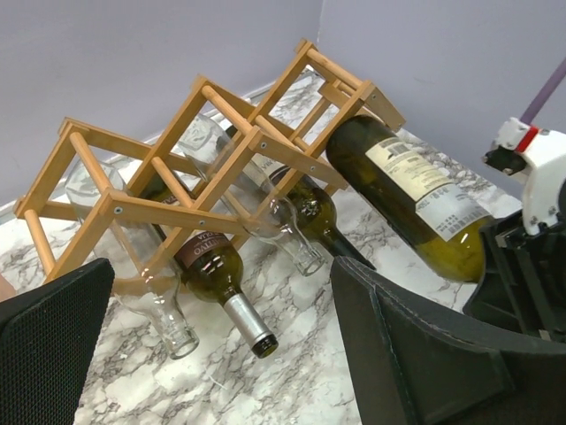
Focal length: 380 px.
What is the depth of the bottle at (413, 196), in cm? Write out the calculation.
Actual size ≈ 6.9 cm
Edge pixels: (388, 222), (439, 172)
Size in pixels = √((439 − 388)² + (222 − 172)²) = 71 px
Distance from the camera = focal length × actual size / size in pixels = 380 × 6.9 / 71 = 36.9 cm
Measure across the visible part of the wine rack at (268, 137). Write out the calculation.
Actual size ≈ 43.2 cm
Edge pixels: (27, 224), (391, 104)
Size in pixels = √((391 − 27)² + (224 − 104)²) = 383 px
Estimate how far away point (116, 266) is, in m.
0.385
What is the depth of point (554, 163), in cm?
26.5
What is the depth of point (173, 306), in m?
0.350
